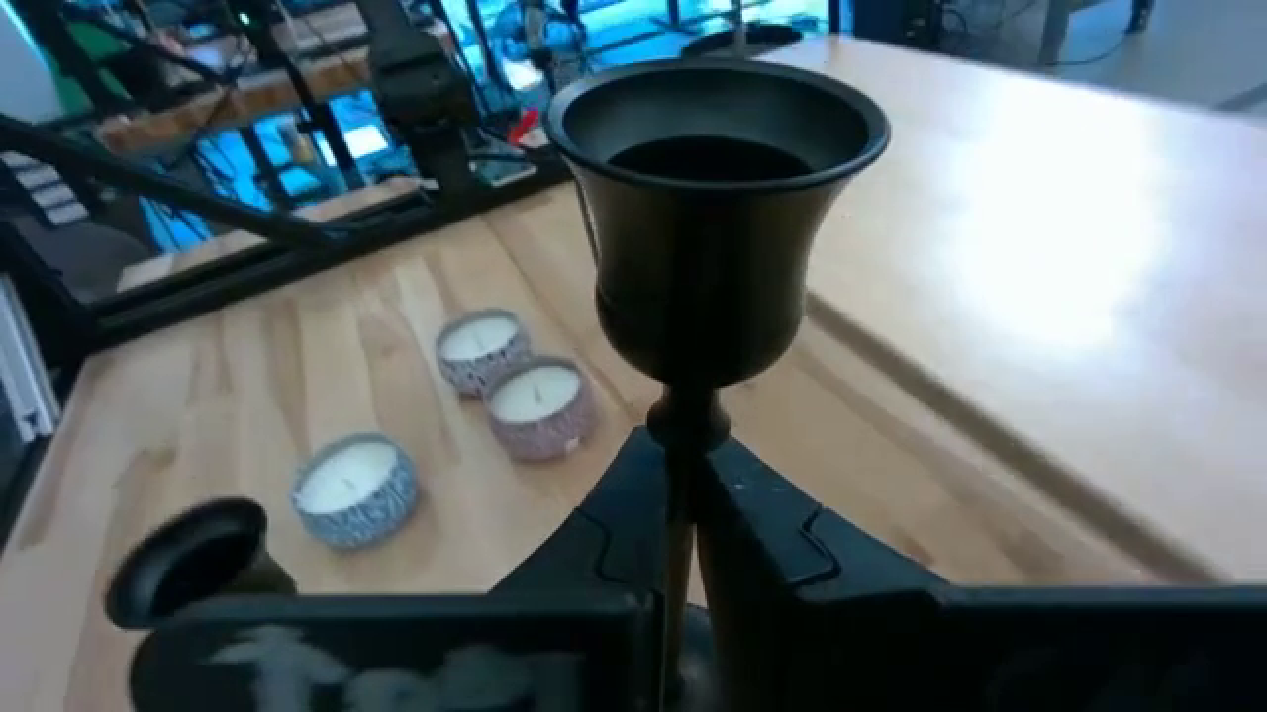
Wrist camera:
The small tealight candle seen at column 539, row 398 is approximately 0.058 m in width.
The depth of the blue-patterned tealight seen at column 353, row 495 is 0.328 m.
